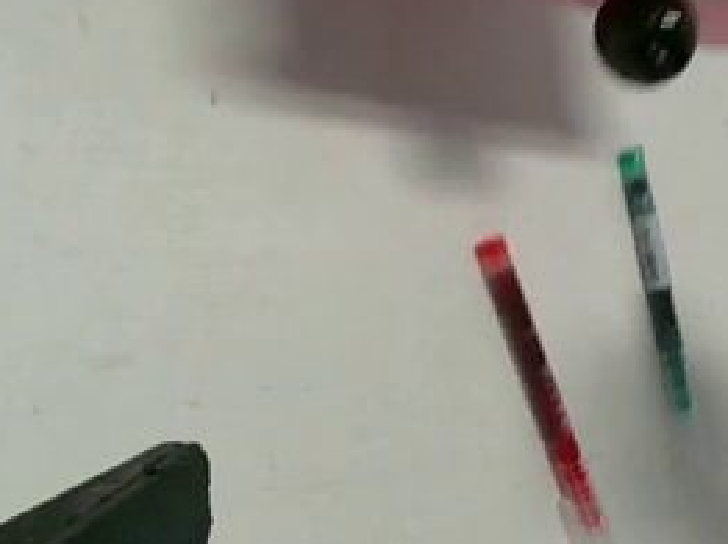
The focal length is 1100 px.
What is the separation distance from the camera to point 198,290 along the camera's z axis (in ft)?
0.96

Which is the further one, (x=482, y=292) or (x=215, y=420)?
(x=482, y=292)

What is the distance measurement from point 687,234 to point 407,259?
18.9 centimetres

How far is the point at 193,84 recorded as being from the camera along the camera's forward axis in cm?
30.3

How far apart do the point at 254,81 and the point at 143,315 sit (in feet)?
0.25

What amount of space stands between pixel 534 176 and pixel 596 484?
0.12 metres

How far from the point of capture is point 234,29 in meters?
0.32

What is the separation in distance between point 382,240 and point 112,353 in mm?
101

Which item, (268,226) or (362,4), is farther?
(362,4)

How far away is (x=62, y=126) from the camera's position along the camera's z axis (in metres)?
0.27

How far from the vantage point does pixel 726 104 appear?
1.740ft

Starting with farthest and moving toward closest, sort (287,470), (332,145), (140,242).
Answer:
(332,145), (287,470), (140,242)

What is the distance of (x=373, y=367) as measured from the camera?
0.33 metres

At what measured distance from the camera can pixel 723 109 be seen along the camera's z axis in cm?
52.7

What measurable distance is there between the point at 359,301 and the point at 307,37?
7.9 centimetres

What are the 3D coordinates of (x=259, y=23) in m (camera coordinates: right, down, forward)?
(-0.028, -0.070, 0.322)

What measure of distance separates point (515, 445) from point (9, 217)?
0.19 meters

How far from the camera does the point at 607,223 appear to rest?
0.44m

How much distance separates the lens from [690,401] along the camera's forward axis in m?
0.46

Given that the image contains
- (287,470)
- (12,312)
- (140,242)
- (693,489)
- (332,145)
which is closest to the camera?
(12,312)

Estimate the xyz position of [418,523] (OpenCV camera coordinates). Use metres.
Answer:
(0.017, 0.078, 0.337)

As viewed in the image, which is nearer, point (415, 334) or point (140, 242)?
point (140, 242)

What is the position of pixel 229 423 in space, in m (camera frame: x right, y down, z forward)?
(-0.034, 0.040, 0.294)
